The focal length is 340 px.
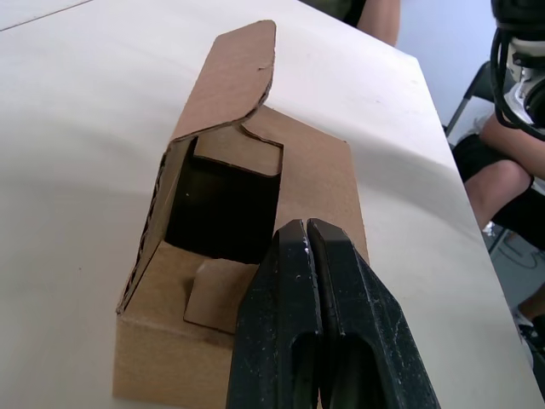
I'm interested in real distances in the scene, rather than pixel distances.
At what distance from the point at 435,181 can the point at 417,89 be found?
0.281 meters

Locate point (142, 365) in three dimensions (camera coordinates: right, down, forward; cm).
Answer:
(-3.7, 4.5, 9.2)

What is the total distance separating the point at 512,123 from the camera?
0.952ft

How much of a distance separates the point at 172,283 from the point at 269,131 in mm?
80

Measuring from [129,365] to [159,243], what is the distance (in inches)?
1.41

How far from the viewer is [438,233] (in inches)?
10.74

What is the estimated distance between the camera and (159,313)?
7.9cm

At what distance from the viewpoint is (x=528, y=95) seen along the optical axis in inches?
10.58

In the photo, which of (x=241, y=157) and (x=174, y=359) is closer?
(x=174, y=359)

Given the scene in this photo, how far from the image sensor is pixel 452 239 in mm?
274

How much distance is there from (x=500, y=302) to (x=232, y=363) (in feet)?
0.837

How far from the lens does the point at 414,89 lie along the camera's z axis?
1.754 ft

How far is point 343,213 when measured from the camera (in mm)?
127

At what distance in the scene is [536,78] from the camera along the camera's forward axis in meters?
0.260

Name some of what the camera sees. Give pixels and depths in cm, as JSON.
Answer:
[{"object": "box", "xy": [315, 169], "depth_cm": 13.9}]

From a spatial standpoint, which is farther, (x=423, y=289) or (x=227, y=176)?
(x=423, y=289)

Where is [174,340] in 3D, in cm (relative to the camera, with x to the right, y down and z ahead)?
(-2.4, 3.3, 8.0)

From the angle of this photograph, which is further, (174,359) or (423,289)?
(423,289)
